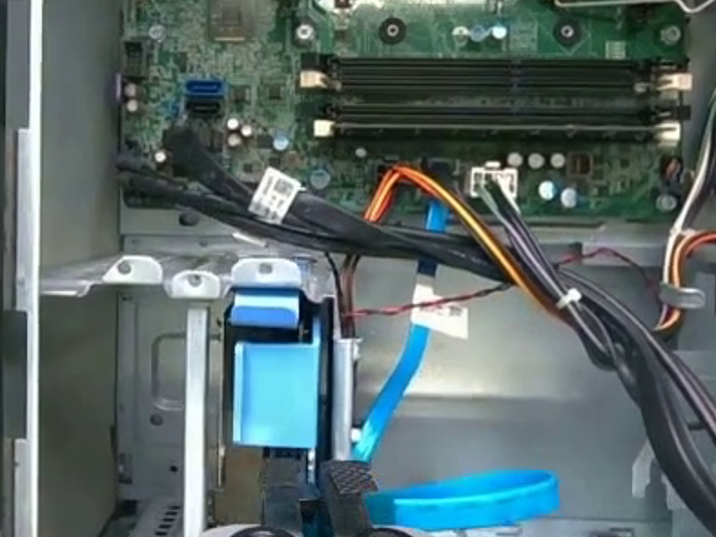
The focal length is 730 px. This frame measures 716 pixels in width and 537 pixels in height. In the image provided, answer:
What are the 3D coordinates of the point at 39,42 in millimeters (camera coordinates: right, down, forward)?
(-77, -55, 164)

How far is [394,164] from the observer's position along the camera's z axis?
12.27 inches

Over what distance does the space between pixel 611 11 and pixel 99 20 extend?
0.216 meters

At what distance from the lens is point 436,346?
347 mm

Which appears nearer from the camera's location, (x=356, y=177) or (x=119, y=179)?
(x=119, y=179)

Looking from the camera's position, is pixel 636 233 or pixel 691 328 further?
pixel 636 233

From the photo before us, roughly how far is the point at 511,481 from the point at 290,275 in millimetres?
93

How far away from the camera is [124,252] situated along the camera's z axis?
329mm

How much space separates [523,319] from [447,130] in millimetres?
104

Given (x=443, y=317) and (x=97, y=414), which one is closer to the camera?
(x=443, y=317)

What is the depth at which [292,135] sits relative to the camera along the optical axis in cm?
31.5

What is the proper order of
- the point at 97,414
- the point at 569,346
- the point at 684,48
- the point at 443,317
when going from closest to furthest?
the point at 443,317 → the point at 97,414 → the point at 684,48 → the point at 569,346

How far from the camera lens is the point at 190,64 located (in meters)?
0.311

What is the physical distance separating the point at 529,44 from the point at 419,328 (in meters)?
0.136

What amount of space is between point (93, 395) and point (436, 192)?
164mm

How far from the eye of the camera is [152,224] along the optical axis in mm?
327

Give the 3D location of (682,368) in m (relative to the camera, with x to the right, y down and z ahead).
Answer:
(0.109, 0.033, 0.262)

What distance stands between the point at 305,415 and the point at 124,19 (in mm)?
212

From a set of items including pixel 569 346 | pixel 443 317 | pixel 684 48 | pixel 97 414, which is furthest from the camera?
pixel 569 346

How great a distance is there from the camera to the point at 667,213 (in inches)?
12.88

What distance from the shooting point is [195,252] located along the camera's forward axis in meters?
0.305

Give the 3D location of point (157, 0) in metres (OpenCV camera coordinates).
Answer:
(-0.089, -0.120, 0.307)

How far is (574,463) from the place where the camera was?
0.355 metres
